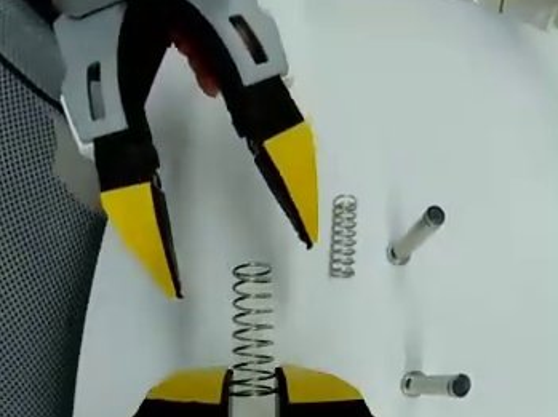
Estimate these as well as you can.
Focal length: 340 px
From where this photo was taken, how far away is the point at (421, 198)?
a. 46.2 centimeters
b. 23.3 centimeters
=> b. 23.3 centimeters
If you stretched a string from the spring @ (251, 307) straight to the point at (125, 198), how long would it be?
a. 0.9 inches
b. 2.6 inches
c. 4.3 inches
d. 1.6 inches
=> c. 4.3 inches
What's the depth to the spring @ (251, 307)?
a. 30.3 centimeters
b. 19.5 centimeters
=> b. 19.5 centimeters
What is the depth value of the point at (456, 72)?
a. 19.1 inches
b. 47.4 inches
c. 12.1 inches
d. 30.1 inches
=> c. 12.1 inches
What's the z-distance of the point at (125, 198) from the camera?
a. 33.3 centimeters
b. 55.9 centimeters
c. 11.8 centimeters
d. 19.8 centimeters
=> c. 11.8 centimeters
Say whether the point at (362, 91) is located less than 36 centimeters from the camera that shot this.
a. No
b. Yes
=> b. Yes
